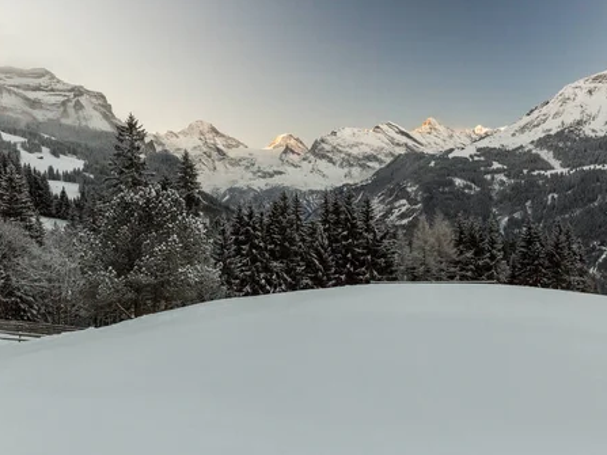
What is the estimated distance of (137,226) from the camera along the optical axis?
23869 mm

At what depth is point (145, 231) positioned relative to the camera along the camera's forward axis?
2396cm

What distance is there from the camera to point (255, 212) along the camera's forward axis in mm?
38395

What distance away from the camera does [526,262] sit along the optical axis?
131 ft

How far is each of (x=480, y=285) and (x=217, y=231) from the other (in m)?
35.7

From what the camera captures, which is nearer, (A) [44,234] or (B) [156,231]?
(B) [156,231]

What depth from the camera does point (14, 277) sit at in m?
34.8

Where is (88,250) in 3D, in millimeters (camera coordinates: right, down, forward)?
(-11757, 1266, 24616)

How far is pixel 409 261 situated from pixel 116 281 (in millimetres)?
36711

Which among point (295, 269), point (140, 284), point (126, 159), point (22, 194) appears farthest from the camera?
point (22, 194)

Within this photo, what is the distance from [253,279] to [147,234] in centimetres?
1266

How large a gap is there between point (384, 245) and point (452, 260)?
11.6 m

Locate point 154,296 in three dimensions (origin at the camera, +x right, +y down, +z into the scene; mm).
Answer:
(-7966, 3705, 23824)

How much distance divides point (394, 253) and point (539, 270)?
13.5 meters

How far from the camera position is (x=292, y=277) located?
36.1m

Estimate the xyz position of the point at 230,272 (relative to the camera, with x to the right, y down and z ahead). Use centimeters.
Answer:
(-623, 383, 3773)

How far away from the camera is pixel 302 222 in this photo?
38141mm

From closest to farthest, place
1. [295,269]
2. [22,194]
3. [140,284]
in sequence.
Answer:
[140,284], [295,269], [22,194]

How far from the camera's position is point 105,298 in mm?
22543

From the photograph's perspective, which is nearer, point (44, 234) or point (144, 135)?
point (144, 135)

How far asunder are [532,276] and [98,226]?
3617cm

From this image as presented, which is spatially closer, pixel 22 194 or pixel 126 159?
pixel 126 159

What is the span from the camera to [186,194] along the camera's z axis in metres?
35.0
